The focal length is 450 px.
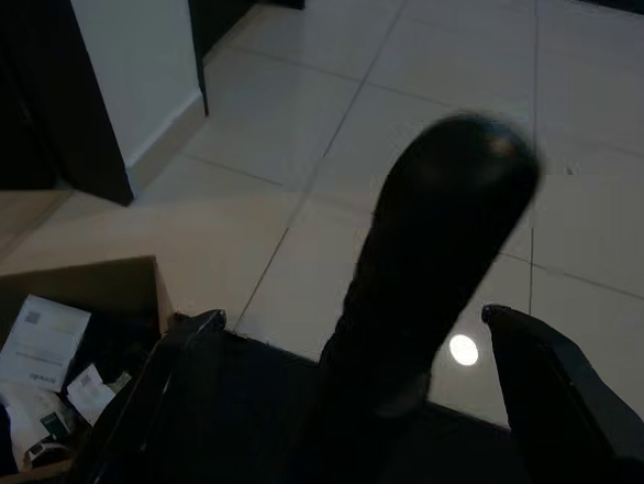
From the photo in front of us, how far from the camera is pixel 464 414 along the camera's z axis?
0.682 metres

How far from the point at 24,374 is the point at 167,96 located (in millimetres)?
601

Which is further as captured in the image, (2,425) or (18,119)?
(18,119)

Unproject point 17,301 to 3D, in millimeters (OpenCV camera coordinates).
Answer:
(-428, 84, 615)

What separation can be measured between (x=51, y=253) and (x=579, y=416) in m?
0.920

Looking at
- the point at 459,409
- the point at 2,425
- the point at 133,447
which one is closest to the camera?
the point at 133,447

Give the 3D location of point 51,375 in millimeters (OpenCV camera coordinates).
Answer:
(-363, 179, 588)

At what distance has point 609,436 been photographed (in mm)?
66

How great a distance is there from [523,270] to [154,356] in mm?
910

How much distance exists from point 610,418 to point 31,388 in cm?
67.4

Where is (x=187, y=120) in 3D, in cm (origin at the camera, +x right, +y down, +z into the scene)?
(-31.4, -28.0, 102.8)

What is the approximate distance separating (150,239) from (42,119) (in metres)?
0.287

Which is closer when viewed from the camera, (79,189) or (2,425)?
(2,425)

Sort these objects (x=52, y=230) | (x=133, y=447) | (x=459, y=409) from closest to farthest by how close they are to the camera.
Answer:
(x=133, y=447) < (x=459, y=409) < (x=52, y=230)

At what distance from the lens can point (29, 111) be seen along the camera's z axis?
31.11 inches

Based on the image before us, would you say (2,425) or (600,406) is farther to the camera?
(2,425)

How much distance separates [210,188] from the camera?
0.947 m

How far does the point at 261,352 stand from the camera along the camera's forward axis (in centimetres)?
72.9

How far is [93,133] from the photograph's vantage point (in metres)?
0.791

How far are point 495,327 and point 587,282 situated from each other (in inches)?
35.98

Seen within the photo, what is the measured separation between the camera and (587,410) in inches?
2.77

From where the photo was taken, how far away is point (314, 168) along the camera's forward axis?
1018 mm

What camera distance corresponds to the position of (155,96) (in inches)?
35.04
